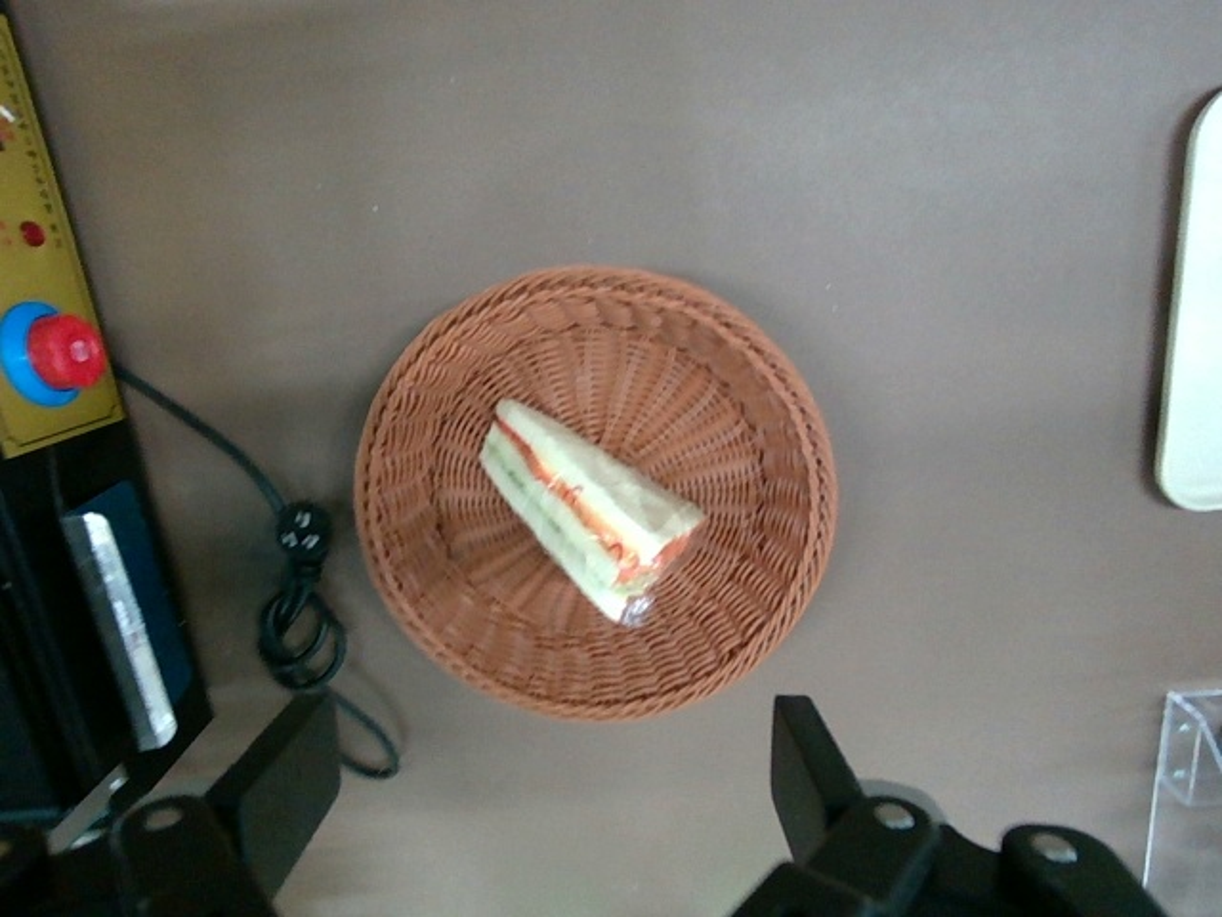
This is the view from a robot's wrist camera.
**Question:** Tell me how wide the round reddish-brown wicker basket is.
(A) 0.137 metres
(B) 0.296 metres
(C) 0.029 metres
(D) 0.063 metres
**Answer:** B

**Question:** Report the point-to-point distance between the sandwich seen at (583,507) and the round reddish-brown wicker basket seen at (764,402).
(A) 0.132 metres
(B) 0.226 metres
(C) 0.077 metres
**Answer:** A

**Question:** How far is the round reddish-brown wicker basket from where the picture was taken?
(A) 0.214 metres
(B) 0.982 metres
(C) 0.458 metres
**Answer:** C

